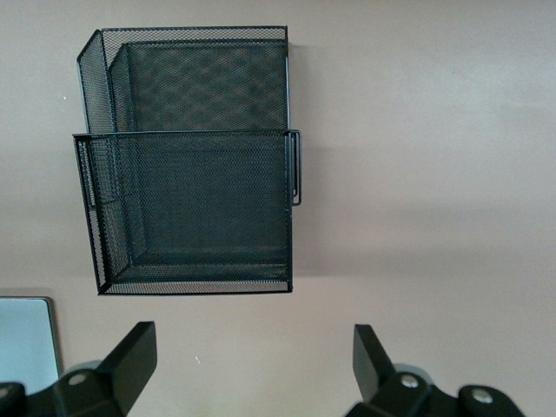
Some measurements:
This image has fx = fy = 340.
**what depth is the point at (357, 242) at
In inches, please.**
roughly 22.1 inches

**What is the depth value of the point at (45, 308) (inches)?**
roughly 23.0 inches

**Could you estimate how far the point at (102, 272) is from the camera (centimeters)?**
roughly 43.0 centimeters

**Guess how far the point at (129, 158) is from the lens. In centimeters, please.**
roughly 50.8 centimeters

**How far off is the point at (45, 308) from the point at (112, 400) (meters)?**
roughly 0.622 meters

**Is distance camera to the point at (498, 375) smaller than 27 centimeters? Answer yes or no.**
no

